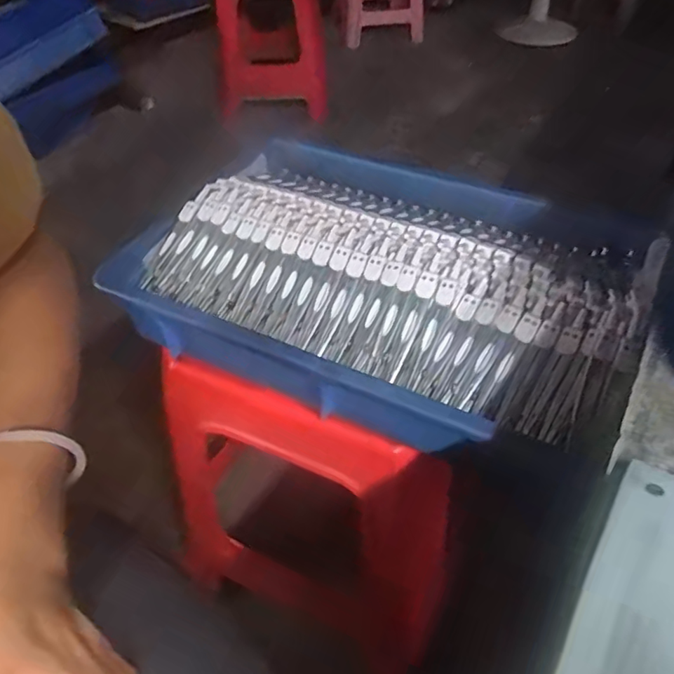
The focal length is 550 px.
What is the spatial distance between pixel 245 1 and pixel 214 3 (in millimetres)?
118

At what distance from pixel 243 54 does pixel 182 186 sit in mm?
470

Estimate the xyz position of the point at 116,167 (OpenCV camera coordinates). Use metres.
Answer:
(-0.753, -0.578, 1.880)

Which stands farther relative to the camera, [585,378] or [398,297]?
[398,297]

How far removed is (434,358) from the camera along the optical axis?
1.370 feet

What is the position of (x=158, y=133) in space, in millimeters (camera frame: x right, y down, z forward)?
(-596, -677, 1835)

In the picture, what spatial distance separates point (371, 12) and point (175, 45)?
89.9 centimetres

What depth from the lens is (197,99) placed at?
180.7 centimetres

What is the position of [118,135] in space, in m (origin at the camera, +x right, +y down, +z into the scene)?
(-0.744, -0.686, 1.873)

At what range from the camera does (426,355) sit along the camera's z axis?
0.418 meters

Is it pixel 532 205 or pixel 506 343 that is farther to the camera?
pixel 532 205

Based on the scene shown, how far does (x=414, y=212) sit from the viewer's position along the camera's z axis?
0.562 metres

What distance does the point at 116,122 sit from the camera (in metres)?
1.875

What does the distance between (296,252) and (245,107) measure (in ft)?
4.891

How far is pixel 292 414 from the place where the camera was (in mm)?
463

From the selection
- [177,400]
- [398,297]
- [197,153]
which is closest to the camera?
[398,297]

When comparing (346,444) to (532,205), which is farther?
(532,205)

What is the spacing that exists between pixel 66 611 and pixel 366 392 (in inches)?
8.30

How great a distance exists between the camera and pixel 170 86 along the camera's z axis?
5.957ft

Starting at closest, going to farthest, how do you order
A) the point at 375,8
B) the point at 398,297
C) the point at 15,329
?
1. the point at 15,329
2. the point at 398,297
3. the point at 375,8

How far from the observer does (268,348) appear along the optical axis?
40.4 cm

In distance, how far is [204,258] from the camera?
488 millimetres

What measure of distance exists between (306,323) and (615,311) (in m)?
0.238
